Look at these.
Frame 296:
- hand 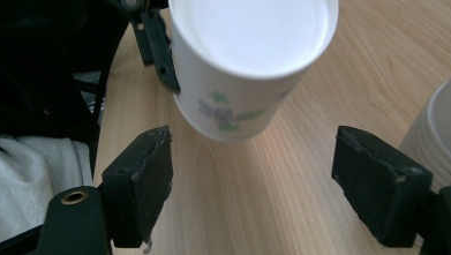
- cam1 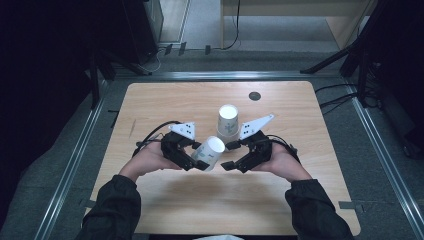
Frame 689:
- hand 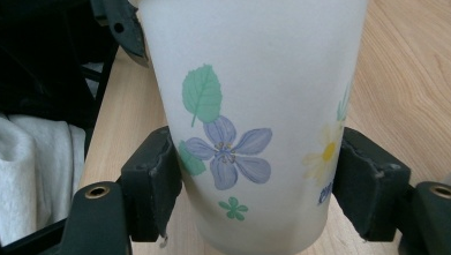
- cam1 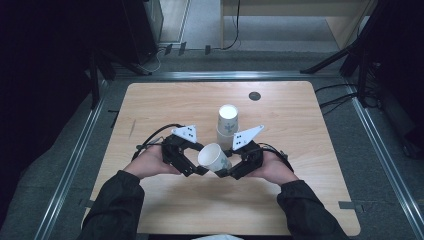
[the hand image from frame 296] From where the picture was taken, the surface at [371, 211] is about 74 millimetres away.
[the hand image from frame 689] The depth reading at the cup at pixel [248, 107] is 58 millimetres.
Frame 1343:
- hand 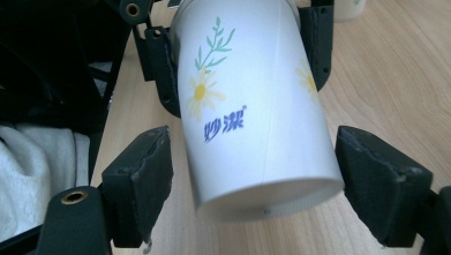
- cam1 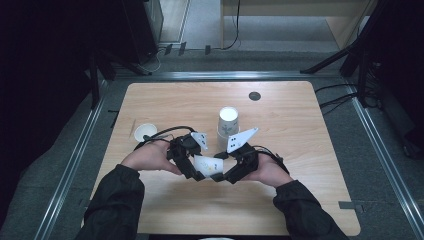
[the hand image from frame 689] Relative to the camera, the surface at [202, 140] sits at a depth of 67 millimetres.
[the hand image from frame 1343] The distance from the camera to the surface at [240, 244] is 169 millimetres.
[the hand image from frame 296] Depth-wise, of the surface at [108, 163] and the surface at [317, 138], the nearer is the surface at [317, 138].
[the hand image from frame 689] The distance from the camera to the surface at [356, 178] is 75 millimetres.
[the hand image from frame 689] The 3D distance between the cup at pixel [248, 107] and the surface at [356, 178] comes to 43 millimetres.
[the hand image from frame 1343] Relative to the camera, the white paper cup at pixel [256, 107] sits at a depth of 69 millimetres.
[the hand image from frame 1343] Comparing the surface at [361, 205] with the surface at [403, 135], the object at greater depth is the surface at [403, 135].
